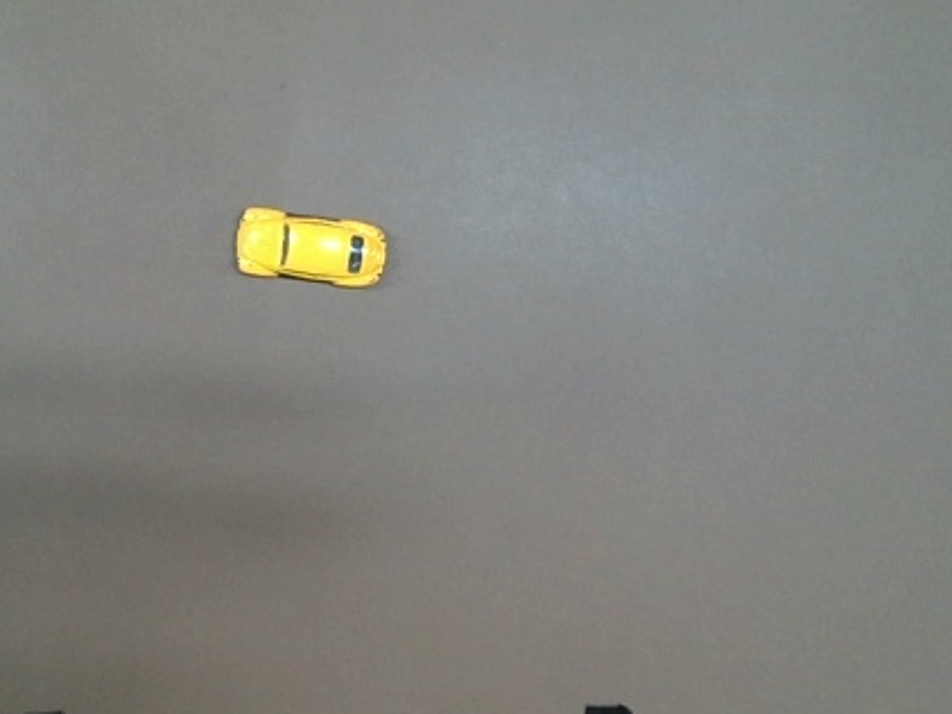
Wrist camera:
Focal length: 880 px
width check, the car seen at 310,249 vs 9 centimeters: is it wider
nope
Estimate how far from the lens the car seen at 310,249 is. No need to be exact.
It's roughly 60 centimeters from the lens.
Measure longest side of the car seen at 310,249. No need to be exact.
I make the car seen at 310,249 about 11 centimeters.
